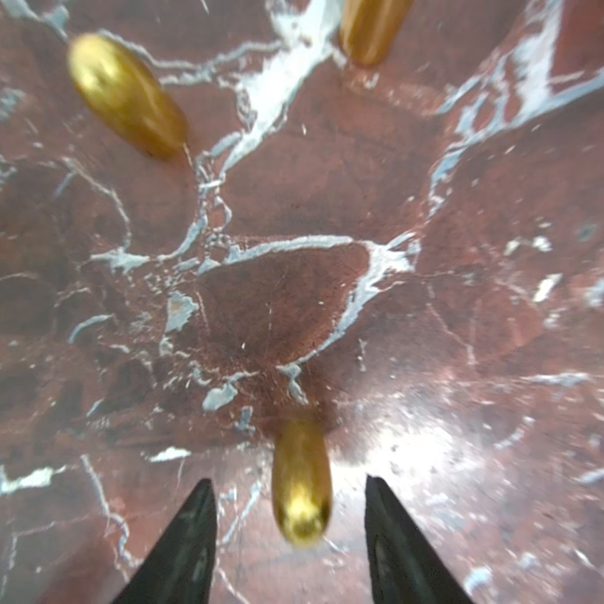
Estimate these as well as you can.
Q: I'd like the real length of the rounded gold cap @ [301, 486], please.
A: 0.037 m
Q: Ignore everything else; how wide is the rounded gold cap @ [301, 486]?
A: 0.018 m
